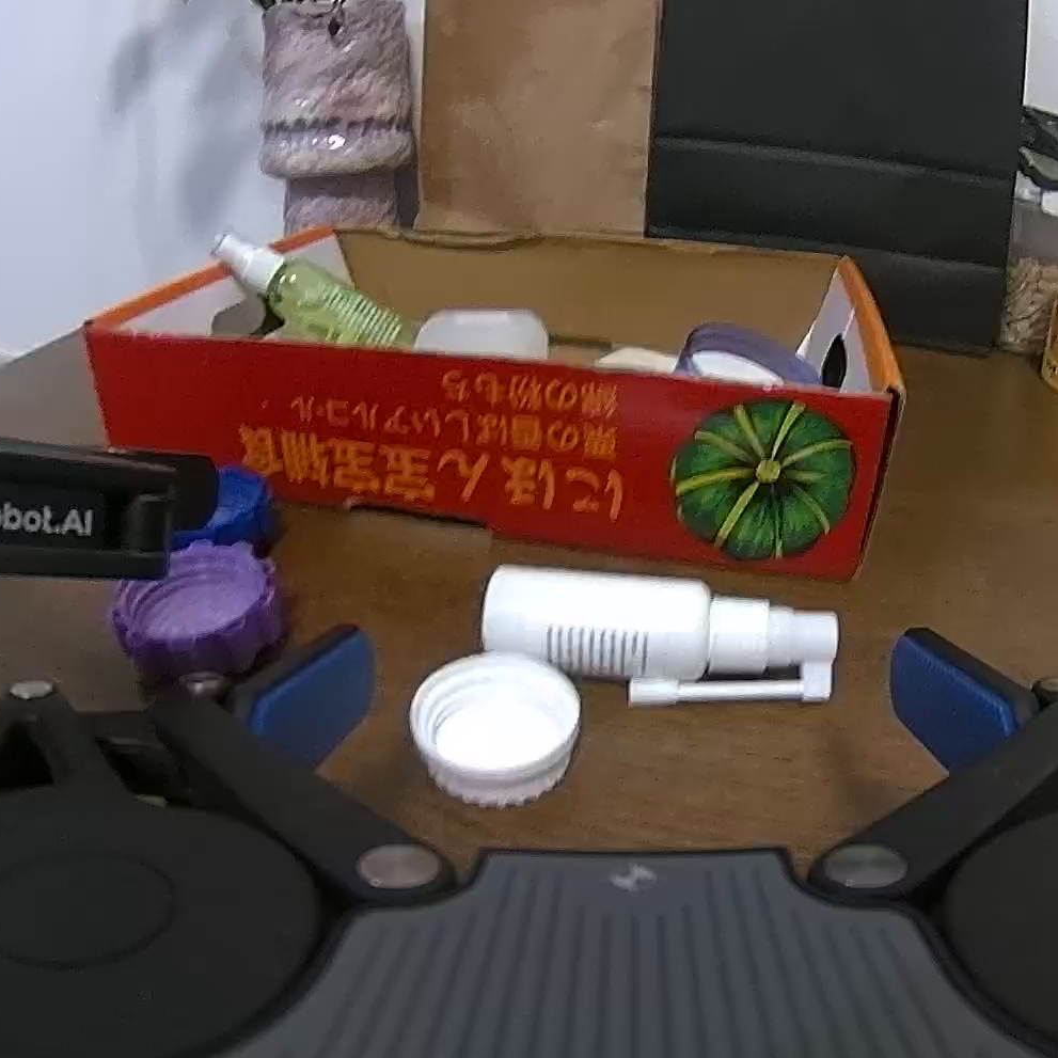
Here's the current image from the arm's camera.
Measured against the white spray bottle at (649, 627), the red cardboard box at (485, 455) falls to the left in the image.
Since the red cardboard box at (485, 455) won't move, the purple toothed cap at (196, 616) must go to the right in the image to meet it.
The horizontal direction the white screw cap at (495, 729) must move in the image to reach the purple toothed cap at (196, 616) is left.
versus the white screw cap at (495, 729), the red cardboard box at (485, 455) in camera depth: farther
